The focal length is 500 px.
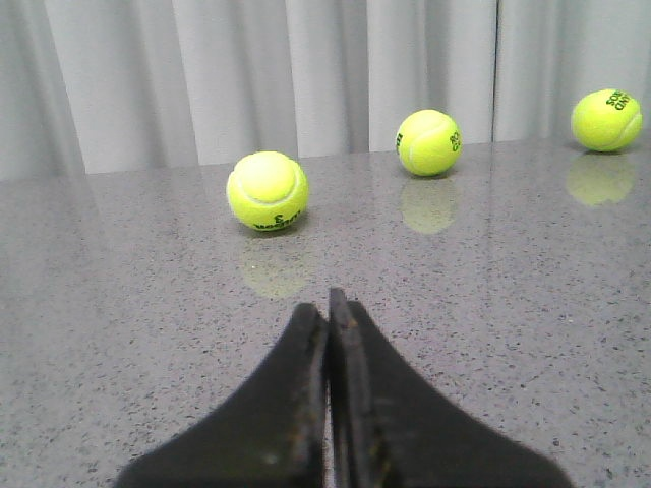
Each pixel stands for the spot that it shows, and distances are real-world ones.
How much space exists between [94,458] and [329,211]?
291 mm

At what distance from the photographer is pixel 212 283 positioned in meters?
0.349

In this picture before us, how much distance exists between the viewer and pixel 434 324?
0.905ft

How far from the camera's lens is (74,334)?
30.4cm

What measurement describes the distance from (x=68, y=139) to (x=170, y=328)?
1.609 ft

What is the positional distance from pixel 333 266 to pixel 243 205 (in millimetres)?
97

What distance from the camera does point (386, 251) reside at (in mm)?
369

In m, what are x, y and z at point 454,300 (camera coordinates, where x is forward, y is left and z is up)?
(0.297, -0.076, -0.047)

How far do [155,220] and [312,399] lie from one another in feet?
1.449

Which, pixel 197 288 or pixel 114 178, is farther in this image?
pixel 114 178

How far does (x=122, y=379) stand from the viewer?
258 millimetres

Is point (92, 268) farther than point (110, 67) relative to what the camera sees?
No

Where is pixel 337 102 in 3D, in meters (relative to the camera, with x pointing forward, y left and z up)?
(0.642, -0.014, 0.153)

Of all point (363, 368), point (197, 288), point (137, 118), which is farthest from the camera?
point (137, 118)

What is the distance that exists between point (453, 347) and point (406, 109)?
1.451 ft

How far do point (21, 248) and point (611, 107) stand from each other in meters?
0.589

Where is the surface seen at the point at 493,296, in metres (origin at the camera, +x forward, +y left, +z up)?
(0.298, -0.100, -0.045)

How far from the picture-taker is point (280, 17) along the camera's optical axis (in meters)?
0.608

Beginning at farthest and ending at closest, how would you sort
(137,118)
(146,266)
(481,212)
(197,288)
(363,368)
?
(137,118) > (481,212) > (146,266) > (197,288) > (363,368)

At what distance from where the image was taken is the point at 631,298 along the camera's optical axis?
0.281 meters

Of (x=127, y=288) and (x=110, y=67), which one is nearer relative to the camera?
(x=127, y=288)

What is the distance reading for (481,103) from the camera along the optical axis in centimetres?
63.4

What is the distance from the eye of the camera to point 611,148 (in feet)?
1.777
